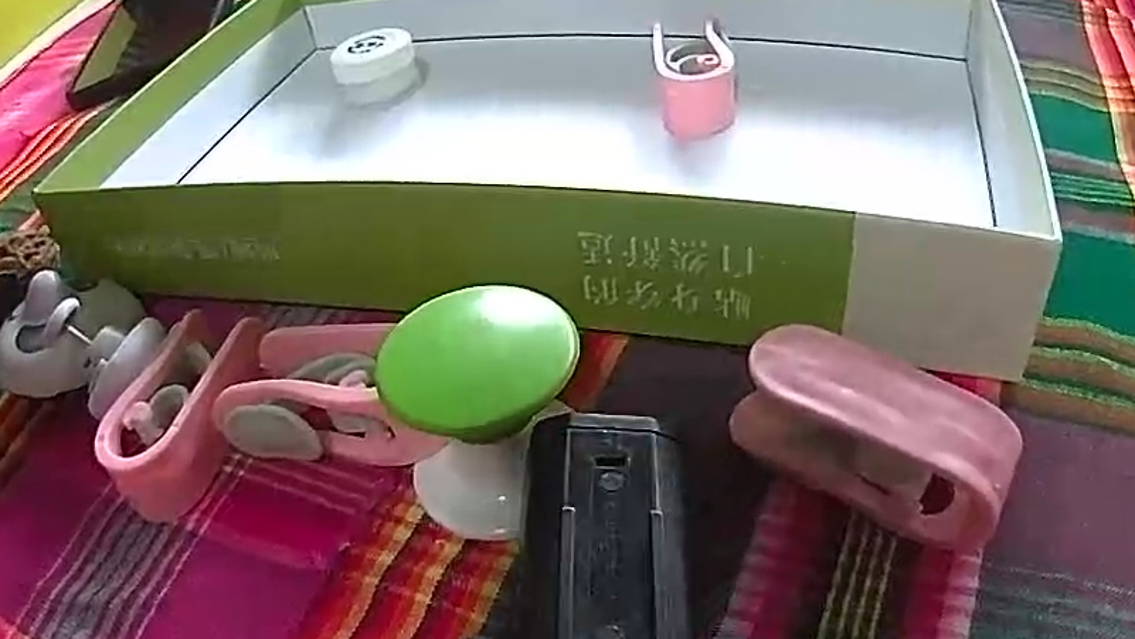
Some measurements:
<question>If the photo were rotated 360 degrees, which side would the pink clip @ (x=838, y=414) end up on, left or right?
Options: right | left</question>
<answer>right</answer>
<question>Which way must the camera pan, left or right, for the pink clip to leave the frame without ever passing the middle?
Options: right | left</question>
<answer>left</answer>
